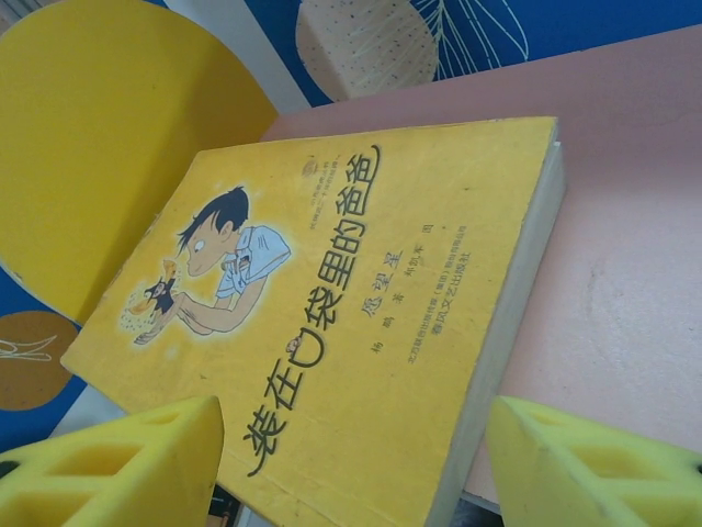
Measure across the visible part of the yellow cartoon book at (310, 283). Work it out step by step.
Physical span ≈ 14.4 cm
Edges: (238, 497), (361, 134)
Span in pixels = √((361 - 238)² + (497 - 134)²) = 383 px
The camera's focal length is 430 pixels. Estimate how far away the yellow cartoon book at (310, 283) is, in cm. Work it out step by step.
Depth = focal length × physical span / span in pixels = 430 × 14.4 / 383 = 16.2 cm
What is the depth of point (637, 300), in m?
0.11
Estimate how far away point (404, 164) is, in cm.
16.4
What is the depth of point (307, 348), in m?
0.14
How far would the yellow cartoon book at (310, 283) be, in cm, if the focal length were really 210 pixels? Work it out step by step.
Depth = focal length × physical span / span in pixels = 210 × 14.4 / 383 = 7.9 cm
